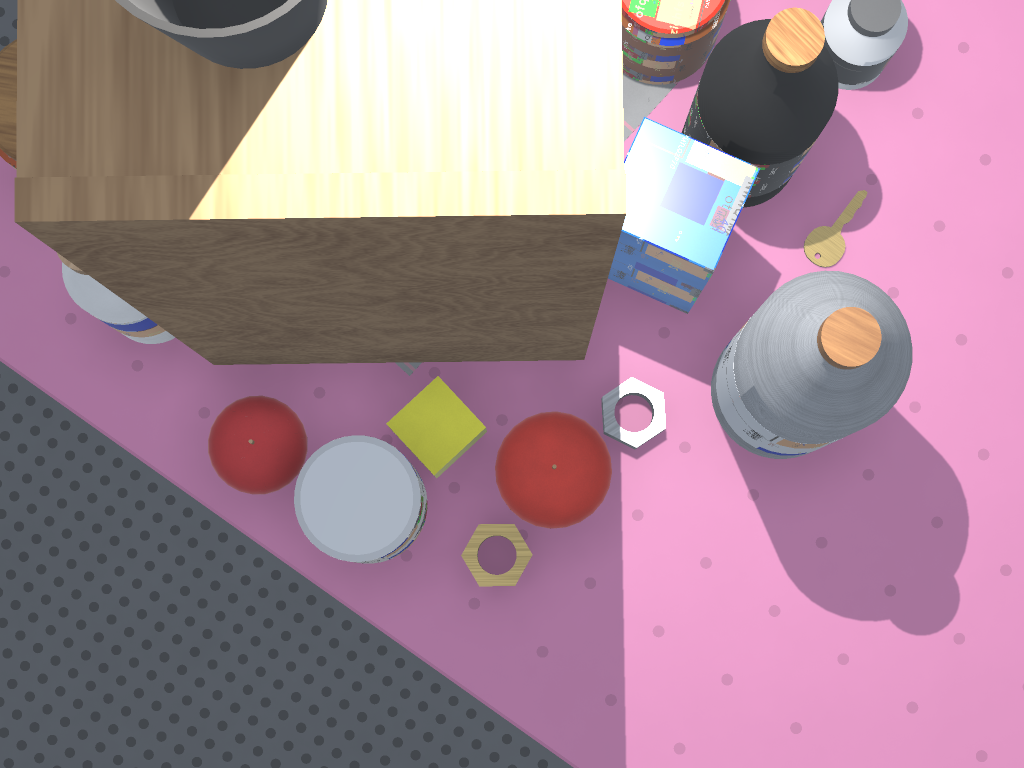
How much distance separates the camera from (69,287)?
1306 millimetres

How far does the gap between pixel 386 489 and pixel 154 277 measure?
32.6 cm

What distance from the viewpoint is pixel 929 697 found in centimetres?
142.9

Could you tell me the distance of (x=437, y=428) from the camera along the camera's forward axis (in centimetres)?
140.1

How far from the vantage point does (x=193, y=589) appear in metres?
2.214

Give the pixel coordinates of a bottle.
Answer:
(766, 97)

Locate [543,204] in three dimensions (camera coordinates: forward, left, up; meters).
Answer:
(0.877, -0.012, 0.069)

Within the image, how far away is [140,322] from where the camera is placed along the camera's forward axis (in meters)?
1.346

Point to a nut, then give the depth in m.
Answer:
[480,538], 1.418 m

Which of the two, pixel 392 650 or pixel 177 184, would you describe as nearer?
pixel 177 184

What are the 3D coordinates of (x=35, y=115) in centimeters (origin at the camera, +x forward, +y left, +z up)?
(88.1, 18.4, 10.4)

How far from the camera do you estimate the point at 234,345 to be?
133.3 centimetres

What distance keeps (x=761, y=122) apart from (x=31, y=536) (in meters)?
1.180

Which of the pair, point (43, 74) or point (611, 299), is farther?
point (611, 299)

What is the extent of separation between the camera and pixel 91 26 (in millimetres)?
884

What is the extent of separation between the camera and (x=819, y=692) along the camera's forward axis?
1.430 metres

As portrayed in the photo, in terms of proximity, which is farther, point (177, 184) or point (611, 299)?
point (611, 299)

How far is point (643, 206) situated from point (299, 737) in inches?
42.42

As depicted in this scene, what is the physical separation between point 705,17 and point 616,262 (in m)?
0.155
